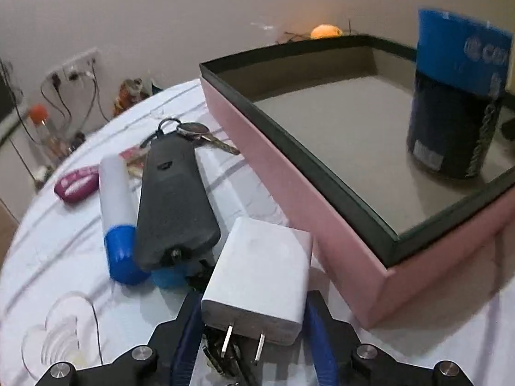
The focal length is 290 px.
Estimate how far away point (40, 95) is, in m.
0.870
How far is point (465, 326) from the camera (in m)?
0.102
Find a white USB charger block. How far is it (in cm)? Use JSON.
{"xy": [256, 289], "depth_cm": 10.5}
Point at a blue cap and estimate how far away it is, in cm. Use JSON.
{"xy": [120, 237], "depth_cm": 15.3}
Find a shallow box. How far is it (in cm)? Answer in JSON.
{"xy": [318, 114], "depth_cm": 25.8}
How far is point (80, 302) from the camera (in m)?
0.147
